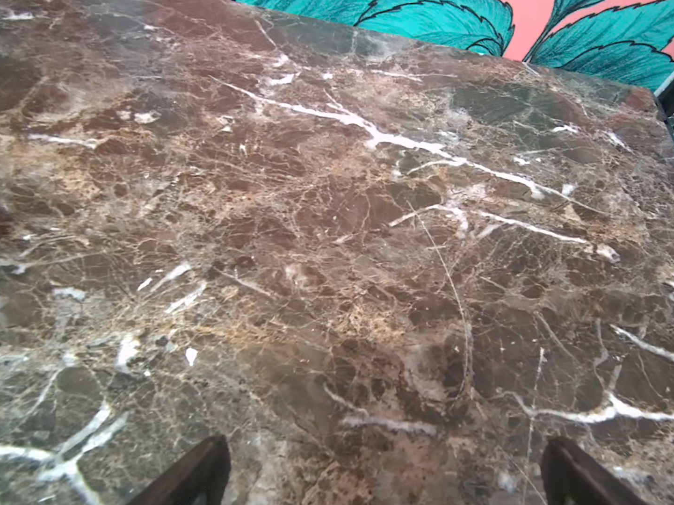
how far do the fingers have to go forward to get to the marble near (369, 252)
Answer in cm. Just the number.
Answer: 12.6
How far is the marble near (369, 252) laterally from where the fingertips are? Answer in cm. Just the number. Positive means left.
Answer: 0.6
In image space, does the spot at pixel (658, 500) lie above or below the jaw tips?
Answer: below
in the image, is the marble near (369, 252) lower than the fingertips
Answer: no
